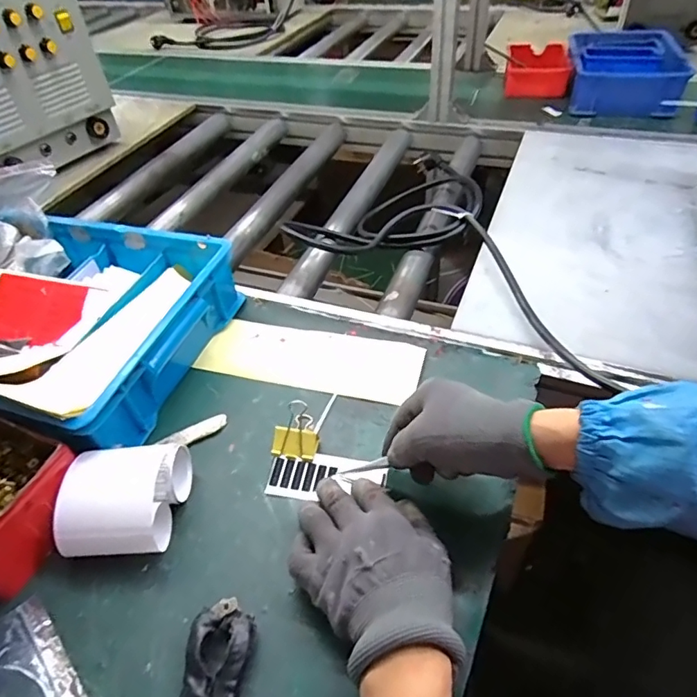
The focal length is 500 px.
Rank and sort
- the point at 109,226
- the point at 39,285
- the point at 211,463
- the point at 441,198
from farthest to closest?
the point at 441,198 → the point at 109,226 → the point at 39,285 → the point at 211,463

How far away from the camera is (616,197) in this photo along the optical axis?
798 millimetres

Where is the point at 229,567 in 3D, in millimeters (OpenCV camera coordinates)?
(-96, 176, 405)

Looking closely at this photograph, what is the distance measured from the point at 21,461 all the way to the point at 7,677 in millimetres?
174

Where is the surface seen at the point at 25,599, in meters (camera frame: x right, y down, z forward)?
(-0.250, 0.195, 0.390)

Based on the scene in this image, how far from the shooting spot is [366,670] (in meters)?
0.306

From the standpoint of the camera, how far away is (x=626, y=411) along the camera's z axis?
306 mm

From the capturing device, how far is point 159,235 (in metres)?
0.604

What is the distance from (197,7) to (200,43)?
0.320m

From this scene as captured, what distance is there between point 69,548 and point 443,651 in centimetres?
29.6

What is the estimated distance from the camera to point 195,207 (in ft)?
2.994

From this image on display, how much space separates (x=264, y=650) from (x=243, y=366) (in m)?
0.289

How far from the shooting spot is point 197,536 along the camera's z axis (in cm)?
42.5

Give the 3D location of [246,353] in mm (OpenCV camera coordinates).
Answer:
(-116, 5, 573)

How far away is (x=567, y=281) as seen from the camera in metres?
0.661

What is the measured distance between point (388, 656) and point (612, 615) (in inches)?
38.39

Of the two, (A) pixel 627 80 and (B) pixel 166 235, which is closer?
(B) pixel 166 235

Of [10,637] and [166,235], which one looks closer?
[10,637]

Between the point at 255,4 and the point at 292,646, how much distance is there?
81.84 inches

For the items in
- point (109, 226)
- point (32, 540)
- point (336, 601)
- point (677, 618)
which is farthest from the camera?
point (677, 618)

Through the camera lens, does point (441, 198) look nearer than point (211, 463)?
No

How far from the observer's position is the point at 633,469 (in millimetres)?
295

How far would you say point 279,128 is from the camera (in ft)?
3.716
